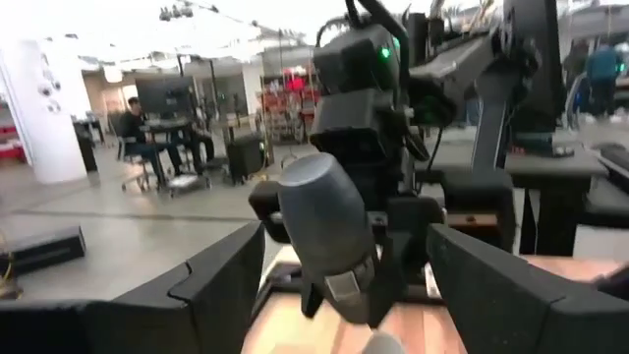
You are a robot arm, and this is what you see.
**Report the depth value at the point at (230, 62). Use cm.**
536.3cm.

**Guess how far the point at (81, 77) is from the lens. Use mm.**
5045mm.

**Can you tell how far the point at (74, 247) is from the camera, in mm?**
2749mm.

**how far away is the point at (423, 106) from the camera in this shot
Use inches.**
11.8in.

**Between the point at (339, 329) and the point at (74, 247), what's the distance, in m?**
3.136m.

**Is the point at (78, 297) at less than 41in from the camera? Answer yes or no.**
No.

